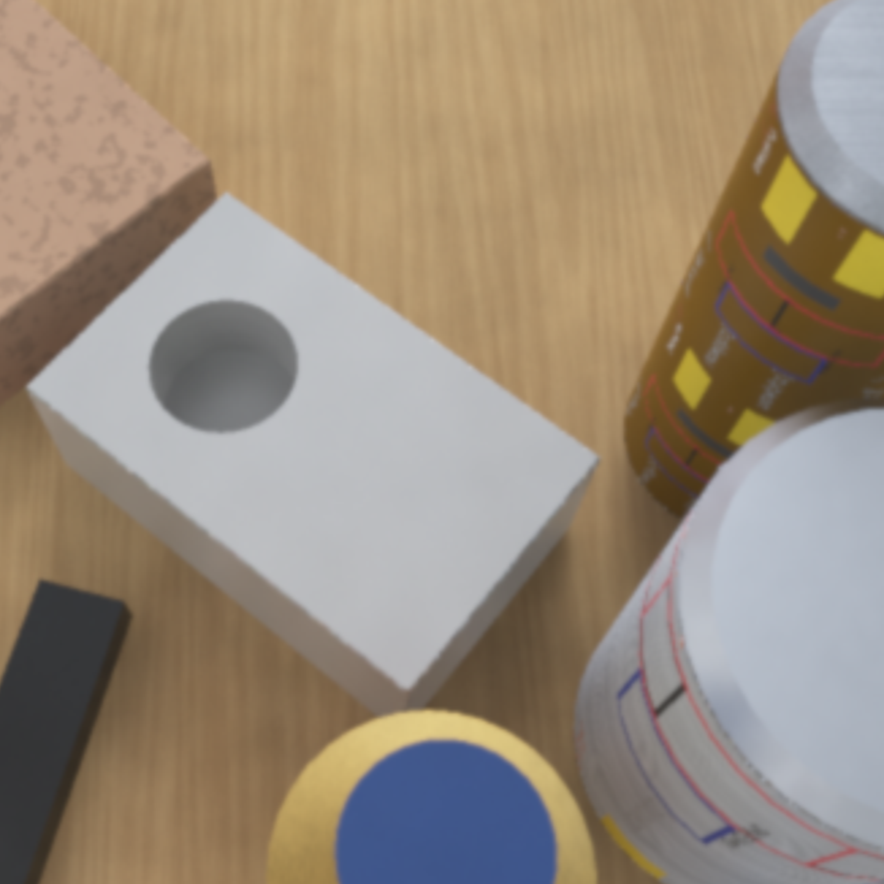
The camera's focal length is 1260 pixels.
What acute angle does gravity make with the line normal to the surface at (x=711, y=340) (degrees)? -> 90
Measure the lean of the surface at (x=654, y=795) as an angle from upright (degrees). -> 0
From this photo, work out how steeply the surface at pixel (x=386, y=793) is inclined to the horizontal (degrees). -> 0
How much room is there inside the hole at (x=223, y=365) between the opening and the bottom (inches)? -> 1
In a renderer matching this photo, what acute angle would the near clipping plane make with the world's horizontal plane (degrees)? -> 25
